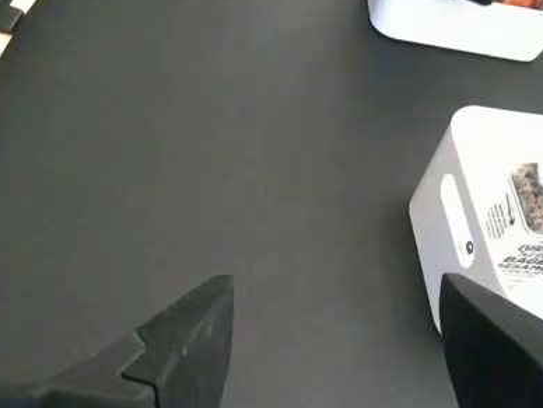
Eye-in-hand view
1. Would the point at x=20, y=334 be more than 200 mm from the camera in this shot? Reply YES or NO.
YES.
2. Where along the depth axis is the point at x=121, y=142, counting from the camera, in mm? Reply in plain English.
The camera is separated from the point at x=121, y=142 by 321 mm.
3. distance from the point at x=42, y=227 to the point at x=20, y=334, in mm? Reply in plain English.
Measured in 3D, the distance from the point at x=42, y=227 to the point at x=20, y=334 is 66 mm.
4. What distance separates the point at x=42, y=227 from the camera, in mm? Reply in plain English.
The point at x=42, y=227 lies at roughly 277 mm from the camera.
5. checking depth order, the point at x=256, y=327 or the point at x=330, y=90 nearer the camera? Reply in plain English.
In this photo, of the point at x=256, y=327 and the point at x=330, y=90, the one closer to the camera is the point at x=256, y=327.
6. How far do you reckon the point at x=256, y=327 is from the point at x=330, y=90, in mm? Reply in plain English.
Measured in 3D, the distance from the point at x=256, y=327 to the point at x=330, y=90 is 215 mm.
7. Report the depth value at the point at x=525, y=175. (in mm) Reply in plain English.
From the lens, the point at x=525, y=175 is about 239 mm away.
